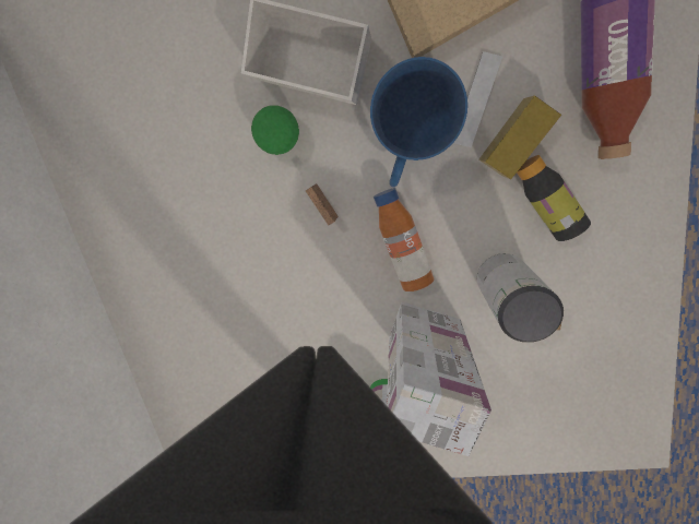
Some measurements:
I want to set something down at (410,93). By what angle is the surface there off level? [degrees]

About 0 degrees

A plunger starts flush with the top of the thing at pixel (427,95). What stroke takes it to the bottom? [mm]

About 93 millimetres

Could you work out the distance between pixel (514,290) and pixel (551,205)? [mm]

About 120 millimetres

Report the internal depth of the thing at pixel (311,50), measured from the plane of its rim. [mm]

About 59 millimetres

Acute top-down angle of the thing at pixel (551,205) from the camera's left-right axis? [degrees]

About 51 degrees

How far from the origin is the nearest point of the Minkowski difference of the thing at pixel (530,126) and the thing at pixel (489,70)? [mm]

About 16 millimetres

